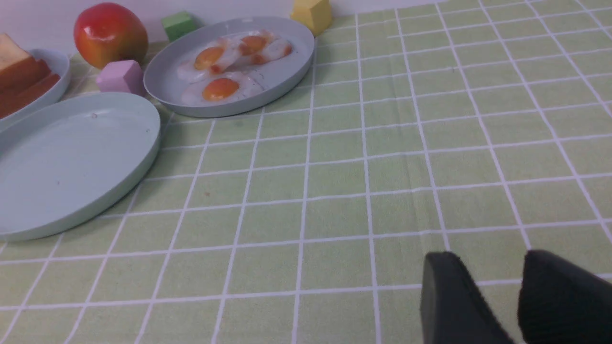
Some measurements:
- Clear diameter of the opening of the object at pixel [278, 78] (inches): 6.9
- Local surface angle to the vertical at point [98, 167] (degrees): 88
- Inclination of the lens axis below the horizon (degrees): 42
